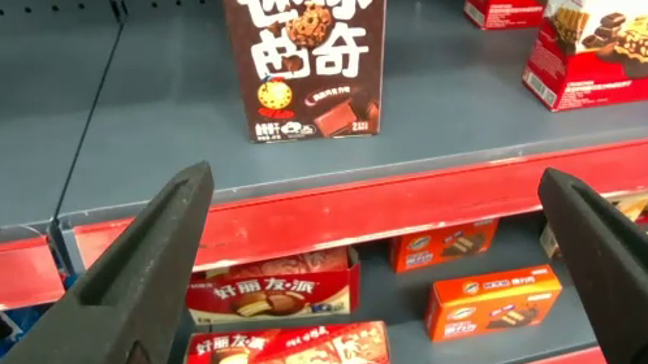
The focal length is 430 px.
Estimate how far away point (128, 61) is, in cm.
38.2
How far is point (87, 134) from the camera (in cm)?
30.6
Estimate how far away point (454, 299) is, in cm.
56.6
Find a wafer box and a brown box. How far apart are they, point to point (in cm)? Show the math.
Wafer box: at (630, 4), depth: about 27.0 cm
Brown box: at (303, 1), depth: about 23.3 cm
Gap in the image plane: about 20.6 cm
Depth gap = 27.0 - 23.3 = 3.7 cm
Distance = sqrt(gap in the image plane^2 + depth gap^2) = sqrt(20.6^2 + 3.7^2) = 20.9 cm
